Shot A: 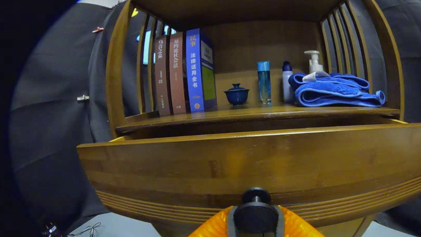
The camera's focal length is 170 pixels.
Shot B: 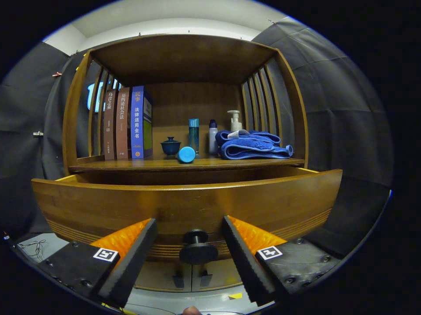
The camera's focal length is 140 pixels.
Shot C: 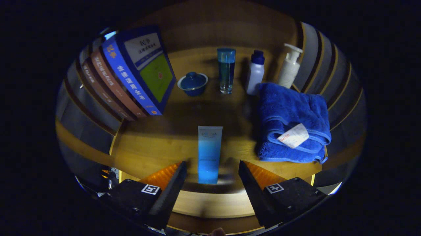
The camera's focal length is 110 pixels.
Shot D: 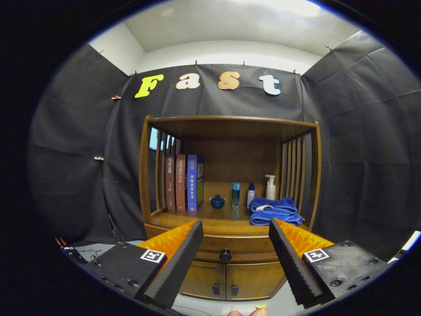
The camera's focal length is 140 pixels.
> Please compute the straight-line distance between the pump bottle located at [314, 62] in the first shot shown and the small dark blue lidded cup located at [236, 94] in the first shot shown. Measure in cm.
26.3 centimeters
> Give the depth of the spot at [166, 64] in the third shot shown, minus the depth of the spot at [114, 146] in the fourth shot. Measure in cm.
-93.6 centimeters
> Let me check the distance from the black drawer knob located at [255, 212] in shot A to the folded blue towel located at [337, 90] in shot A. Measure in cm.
26.8 centimeters
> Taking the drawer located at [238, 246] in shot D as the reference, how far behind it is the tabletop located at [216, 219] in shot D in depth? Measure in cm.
13.8 centimeters
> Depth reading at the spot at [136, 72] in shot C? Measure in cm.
13.8 centimeters
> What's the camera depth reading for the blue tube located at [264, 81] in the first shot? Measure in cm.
46.7 centimeters
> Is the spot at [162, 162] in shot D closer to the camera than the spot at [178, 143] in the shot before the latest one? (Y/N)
N
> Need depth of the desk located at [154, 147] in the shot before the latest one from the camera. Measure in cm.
20.4 centimeters
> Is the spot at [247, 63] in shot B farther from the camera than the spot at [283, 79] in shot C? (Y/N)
Y
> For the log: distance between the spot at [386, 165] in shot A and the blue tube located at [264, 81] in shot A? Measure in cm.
41.2 centimeters
